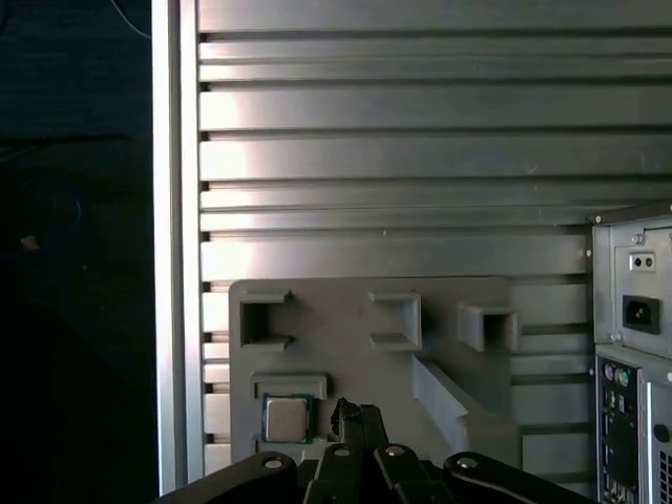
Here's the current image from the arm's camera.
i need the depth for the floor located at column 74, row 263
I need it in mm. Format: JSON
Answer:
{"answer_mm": 1188}
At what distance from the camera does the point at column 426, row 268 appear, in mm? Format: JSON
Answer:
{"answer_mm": 330}
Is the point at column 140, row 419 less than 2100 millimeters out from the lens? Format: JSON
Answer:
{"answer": true}
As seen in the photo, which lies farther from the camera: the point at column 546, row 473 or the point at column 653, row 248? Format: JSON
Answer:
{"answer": "point at column 546, row 473"}
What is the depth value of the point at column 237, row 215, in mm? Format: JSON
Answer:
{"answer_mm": 330}
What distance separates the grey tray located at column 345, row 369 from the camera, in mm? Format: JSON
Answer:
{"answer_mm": 322}
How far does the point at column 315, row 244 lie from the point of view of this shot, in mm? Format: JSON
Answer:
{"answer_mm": 329}
